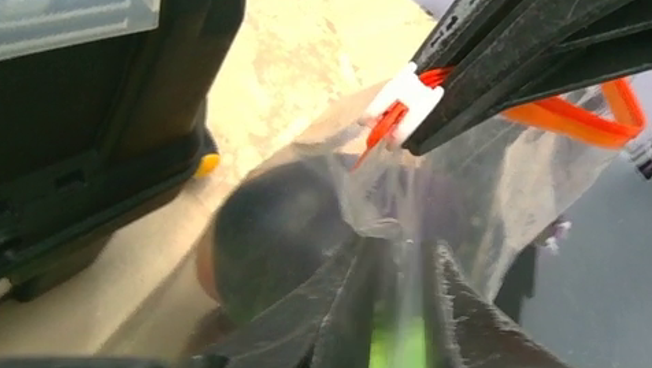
Pixel x=192, y=116 — depth in inches? Digits only.
10
How far is pixel x=169, y=7 from me, looking through this camera in inches? Digits only.
7
I'd like to know the distance between pixel x=192, y=116 and pixel x=121, y=252. I need it in inches. Digits only.
5
Depth estimate for pixel x=326, y=338, please. I need it in inches. Digits only.
3
Let me know the depth of pixel x=166, y=219. I need it in inches. Digits only.
15
Estimate how far from the lens pixel x=121, y=252 is. I need it in inches. Digits only.
14
